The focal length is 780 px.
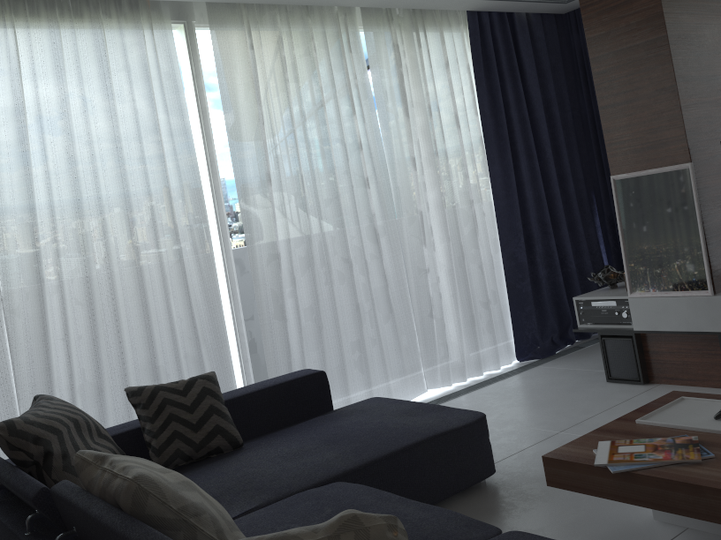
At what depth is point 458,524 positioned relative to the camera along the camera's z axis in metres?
2.34

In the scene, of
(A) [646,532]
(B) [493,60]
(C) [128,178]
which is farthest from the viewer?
(B) [493,60]

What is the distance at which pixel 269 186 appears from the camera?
4.43 m

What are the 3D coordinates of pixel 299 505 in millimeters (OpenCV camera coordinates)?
(-204, 776, 2682)

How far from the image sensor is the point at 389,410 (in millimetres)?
3698

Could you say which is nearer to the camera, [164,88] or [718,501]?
[718,501]

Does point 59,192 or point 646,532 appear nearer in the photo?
point 646,532

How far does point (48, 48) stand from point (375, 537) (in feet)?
10.5

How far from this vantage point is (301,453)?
3.19 metres

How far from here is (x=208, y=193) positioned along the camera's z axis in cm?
444

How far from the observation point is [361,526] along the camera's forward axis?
158cm

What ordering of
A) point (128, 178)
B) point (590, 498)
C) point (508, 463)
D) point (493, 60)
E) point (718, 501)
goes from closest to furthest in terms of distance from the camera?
point (718, 501), point (590, 498), point (508, 463), point (128, 178), point (493, 60)

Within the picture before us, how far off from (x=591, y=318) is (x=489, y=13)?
94.9 inches

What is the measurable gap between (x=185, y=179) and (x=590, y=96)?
3485mm

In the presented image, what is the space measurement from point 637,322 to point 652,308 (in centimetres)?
14

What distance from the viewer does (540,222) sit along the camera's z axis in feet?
19.2

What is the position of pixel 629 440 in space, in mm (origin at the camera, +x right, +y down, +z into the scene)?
(875, 551, 2615)

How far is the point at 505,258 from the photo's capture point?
5.62 m

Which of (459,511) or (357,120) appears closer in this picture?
(459,511)

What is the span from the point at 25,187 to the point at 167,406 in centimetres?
129

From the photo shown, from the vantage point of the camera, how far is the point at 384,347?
4975mm

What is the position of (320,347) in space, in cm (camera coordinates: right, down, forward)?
(-24, 45, 463)

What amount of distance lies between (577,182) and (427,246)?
5.51 ft
